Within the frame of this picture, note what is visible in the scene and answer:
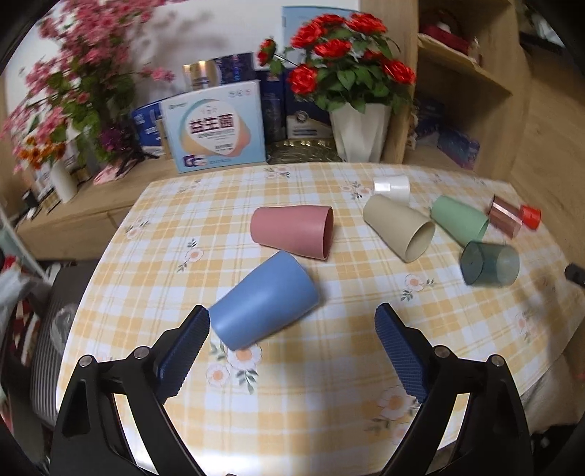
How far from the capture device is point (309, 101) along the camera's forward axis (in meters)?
0.644

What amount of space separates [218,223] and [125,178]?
0.590 m

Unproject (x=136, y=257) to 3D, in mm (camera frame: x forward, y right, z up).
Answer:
(325, -267, -25)

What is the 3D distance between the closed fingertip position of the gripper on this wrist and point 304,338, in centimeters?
12.5

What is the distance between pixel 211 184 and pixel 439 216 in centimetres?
47.6

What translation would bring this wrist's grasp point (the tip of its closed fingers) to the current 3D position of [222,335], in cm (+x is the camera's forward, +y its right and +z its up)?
(6.2, -6.4, -5.2)

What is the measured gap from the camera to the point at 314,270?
0.986 feet

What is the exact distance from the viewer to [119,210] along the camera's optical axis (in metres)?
0.545

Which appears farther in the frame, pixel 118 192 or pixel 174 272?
pixel 118 192

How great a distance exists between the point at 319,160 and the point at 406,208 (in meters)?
0.377

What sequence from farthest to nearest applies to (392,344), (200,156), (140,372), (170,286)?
(200,156) > (170,286) > (392,344) > (140,372)

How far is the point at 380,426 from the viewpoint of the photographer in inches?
6.06

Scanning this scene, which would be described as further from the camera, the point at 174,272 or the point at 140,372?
the point at 174,272

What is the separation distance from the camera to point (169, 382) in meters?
0.062

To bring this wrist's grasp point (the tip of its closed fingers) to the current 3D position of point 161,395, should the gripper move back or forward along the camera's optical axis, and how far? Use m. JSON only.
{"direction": "back", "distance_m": 0.076}

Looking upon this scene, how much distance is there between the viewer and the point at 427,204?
1.341 ft

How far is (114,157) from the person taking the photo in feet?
2.181

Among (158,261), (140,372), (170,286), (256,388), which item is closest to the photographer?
(140,372)

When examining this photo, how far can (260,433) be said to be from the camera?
158mm

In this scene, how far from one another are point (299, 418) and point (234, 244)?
0.257 meters

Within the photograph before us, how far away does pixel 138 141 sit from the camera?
2.212 feet

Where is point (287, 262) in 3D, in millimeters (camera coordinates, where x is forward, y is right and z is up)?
(217, -3, -19)

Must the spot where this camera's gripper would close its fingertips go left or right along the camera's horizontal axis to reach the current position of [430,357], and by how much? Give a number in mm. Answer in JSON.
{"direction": "right", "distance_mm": 52}

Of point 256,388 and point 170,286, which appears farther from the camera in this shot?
point 170,286

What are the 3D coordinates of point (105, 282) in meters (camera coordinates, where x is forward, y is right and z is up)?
(0.285, -0.320, -0.068)

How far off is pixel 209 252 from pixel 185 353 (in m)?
0.267

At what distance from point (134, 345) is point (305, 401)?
0.220 meters
